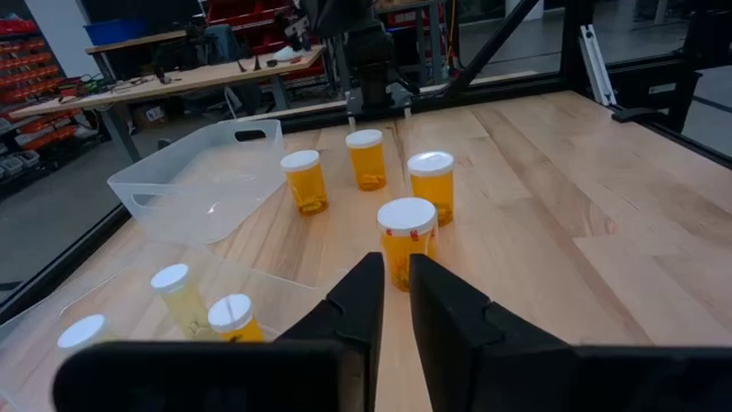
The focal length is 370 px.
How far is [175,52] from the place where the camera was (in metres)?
3.119

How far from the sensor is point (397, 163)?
0.535 meters

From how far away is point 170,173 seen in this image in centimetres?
50.2

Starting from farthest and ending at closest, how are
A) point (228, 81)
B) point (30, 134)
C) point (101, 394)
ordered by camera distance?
point (30, 134)
point (228, 81)
point (101, 394)

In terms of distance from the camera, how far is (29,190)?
11.388ft

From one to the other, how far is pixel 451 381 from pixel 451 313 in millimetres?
14

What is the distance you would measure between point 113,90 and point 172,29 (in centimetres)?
164.1

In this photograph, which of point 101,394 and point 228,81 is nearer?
point 101,394

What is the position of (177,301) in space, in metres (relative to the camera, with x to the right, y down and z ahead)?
(-0.141, 0.068, 0.272)

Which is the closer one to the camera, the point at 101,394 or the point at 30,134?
the point at 101,394

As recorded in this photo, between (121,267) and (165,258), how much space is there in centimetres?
4.9

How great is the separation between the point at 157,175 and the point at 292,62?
1.843 meters

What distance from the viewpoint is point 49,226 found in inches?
107.14

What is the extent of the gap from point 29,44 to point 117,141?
178.0 cm

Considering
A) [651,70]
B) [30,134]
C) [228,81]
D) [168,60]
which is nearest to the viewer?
[651,70]

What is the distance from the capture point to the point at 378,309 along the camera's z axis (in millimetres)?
76

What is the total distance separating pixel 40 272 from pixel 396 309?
15.78 inches

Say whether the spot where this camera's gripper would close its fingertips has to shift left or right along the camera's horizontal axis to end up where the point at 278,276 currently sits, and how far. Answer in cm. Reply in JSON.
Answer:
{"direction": "left", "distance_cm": 9.6}

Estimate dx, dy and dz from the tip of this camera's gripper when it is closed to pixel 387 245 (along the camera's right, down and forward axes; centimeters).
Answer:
(0.4, 0.9, 18.4)

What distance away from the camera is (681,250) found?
30.0 cm

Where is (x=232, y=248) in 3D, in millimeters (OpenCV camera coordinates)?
(-149, 42, 405)

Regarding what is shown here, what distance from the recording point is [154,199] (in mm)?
422

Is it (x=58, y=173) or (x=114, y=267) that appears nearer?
(x=114, y=267)

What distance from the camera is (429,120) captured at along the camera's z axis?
2.210 feet

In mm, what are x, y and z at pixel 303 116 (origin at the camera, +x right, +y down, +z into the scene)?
(-134, -193, 761)

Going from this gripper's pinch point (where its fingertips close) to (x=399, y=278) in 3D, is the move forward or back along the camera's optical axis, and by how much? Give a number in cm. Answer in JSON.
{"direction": "forward", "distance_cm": 19.5}

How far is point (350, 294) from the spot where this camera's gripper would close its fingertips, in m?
0.035
